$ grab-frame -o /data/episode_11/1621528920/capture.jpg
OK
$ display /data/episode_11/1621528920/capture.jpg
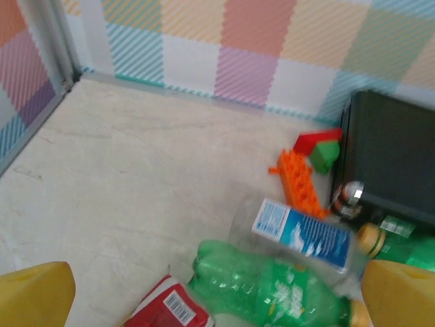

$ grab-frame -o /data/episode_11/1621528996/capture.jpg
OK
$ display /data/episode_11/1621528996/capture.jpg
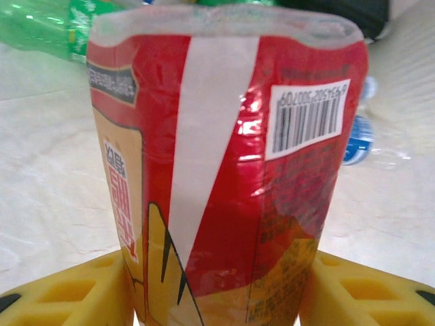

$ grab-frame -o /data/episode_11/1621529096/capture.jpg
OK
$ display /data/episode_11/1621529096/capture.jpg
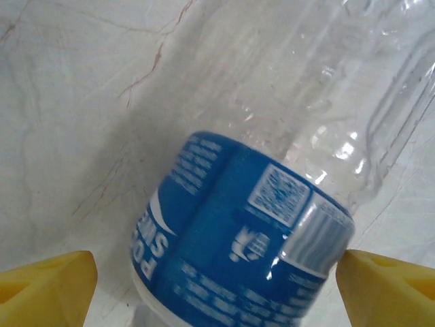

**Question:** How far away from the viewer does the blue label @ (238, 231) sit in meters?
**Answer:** It's about 0.067 meters away.

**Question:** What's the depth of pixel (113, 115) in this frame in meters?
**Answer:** Estimated at 0.110 meters.

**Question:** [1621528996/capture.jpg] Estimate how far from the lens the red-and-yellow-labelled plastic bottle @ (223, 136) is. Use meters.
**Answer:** The depth is 0.052 meters.

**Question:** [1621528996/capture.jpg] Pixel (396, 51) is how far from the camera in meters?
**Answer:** Maybe 0.344 meters.

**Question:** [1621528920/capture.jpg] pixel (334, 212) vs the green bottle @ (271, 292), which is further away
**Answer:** Pixel (334, 212), by depth.

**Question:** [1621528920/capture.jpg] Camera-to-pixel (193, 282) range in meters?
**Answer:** Roughly 0.252 meters from the viewpoint.

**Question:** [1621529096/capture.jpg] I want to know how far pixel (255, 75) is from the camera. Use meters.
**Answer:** Depth: 0.124 meters.

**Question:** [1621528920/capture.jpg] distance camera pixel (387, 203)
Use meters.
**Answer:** Pixel (387, 203) sits about 0.297 meters away.

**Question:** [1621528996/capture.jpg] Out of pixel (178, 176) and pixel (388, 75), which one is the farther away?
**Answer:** Pixel (388, 75) lies farther out.

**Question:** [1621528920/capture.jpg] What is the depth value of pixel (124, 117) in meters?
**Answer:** 0.419 meters.

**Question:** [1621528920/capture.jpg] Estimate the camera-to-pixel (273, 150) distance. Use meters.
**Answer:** Depth: 0.411 meters.

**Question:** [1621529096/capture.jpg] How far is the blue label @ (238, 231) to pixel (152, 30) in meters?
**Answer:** Approximately 0.091 meters.

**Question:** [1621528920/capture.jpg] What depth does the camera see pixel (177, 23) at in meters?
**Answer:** That's 0.409 meters.

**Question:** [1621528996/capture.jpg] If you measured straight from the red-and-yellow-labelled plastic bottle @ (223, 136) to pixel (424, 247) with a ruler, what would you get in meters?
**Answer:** ~0.498 meters

